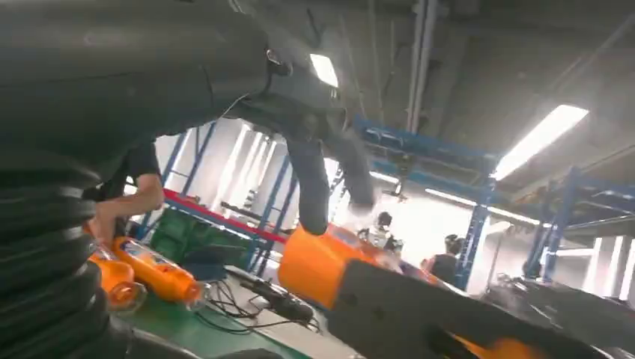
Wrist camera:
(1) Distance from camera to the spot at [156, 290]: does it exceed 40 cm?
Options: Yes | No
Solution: Yes
